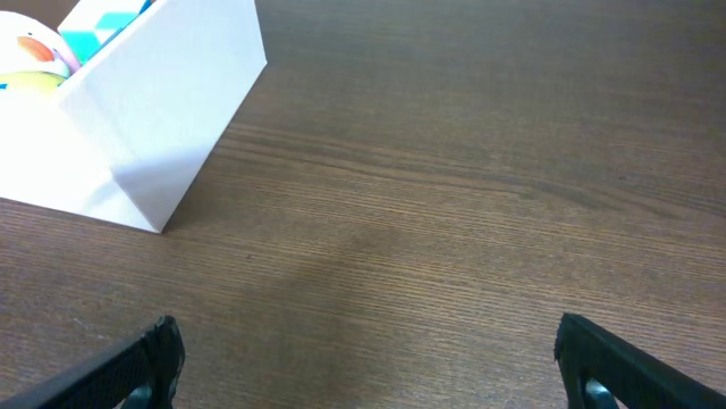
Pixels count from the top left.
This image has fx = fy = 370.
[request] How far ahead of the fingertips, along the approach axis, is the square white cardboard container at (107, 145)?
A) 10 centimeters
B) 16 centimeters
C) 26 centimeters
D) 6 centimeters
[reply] A
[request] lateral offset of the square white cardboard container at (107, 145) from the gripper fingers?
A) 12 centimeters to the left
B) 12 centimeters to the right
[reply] A
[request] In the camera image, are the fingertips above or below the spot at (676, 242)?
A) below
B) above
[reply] A
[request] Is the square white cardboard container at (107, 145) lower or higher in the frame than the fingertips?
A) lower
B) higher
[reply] B
